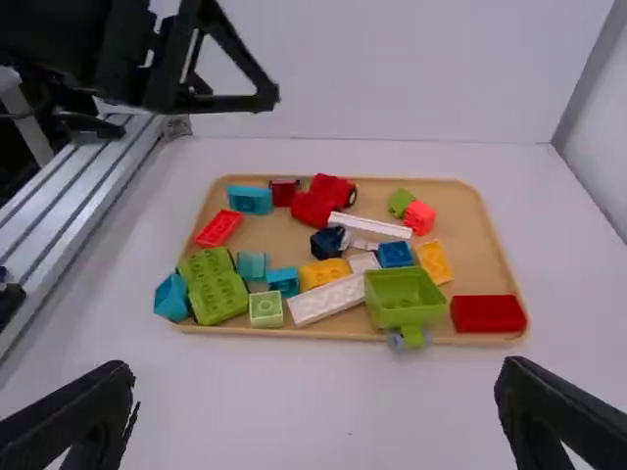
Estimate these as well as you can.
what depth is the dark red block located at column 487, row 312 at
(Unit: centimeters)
Maybe 37.8 centimeters.

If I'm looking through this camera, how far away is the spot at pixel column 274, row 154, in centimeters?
Depth: 64.0 centimeters.

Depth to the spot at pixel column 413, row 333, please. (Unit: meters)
Estimated at 0.344 meters.

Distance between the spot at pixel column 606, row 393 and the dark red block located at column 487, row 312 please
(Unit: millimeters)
Straight line: 120 millimeters.

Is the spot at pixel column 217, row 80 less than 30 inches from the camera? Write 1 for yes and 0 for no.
1

